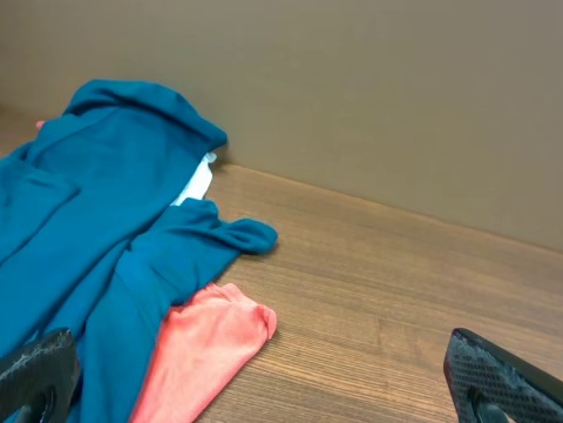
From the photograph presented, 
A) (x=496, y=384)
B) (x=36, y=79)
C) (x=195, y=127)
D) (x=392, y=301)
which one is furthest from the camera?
(x=36, y=79)

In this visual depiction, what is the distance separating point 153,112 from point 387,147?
0.35m

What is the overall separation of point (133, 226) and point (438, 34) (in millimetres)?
439

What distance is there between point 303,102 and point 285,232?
0.670 feet

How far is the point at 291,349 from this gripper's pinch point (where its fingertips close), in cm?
24.0

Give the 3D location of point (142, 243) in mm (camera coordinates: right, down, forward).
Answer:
(-126, 29, 340)

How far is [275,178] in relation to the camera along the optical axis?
613mm

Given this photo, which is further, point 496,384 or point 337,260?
point 337,260

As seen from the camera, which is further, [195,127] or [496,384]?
[195,127]

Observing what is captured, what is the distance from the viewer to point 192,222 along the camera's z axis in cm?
40.3

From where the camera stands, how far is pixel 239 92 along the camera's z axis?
56.4 cm

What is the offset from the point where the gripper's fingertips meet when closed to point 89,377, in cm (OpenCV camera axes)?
(-10.9, 6.5, 12.4)

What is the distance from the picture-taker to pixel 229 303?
333 mm

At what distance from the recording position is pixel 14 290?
0.819 ft

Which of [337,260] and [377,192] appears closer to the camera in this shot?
[337,260]

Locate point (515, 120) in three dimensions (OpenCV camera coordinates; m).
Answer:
(0.323, -0.126, 0.537)

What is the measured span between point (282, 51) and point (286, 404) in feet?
1.45

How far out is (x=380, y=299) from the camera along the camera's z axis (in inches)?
16.14

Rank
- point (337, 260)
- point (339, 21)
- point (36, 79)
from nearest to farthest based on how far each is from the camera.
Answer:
point (337, 260)
point (339, 21)
point (36, 79)

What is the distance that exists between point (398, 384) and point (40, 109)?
0.67m

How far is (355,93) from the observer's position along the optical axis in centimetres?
54.5

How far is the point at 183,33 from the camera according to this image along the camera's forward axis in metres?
0.53

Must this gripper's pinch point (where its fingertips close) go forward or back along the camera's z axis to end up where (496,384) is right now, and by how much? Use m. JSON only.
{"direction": "back", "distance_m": 0.018}

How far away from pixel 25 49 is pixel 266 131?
398 mm

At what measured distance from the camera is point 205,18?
51.6 cm

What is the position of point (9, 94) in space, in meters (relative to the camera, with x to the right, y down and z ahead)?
(-0.456, -0.196, 0.613)

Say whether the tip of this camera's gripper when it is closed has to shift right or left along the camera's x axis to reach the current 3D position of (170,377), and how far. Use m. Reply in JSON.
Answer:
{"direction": "left", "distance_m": 0.073}
